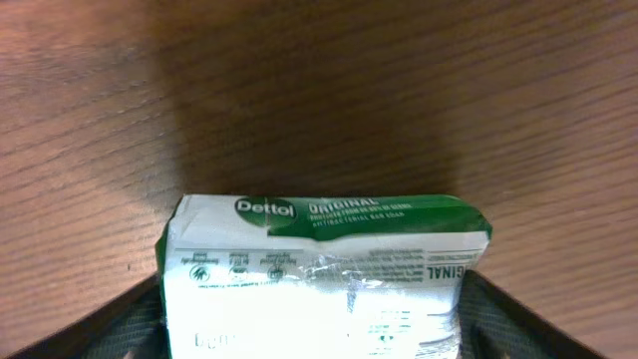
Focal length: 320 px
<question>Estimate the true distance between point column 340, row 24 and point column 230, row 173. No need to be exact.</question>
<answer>Around 0.05 metres.</answer>
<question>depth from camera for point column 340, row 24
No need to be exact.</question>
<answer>Around 0.09 metres.</answer>
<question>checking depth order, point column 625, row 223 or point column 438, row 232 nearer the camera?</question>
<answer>Point column 438, row 232.</answer>
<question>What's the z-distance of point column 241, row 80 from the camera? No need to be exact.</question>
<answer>Around 0.09 metres.</answer>
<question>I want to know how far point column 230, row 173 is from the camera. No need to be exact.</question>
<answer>Around 0.10 metres.</answer>
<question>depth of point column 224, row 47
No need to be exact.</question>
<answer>Around 0.09 metres.</answer>
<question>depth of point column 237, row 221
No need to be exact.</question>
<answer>Around 0.08 metres.</answer>
